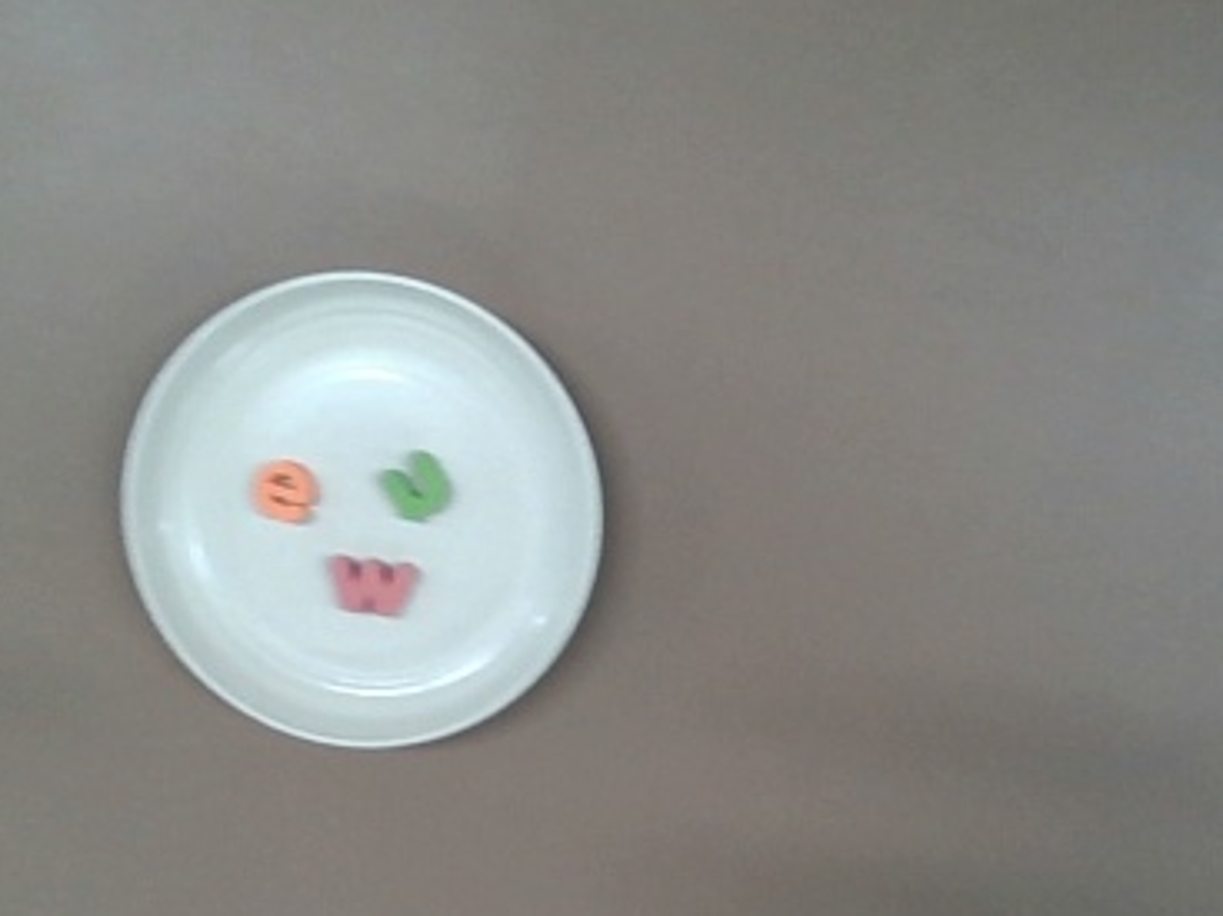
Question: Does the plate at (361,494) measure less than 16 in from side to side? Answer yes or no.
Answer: yes

